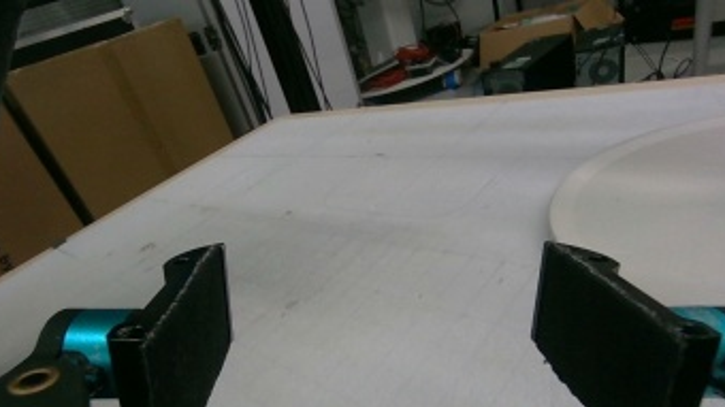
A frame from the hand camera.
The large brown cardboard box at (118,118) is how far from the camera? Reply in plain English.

About 197.3 centimetres from the camera.

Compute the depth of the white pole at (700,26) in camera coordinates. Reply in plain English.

Maybe 150.1 centimetres.

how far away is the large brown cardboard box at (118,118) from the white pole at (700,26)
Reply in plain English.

About 217.4 centimetres, straight-line.

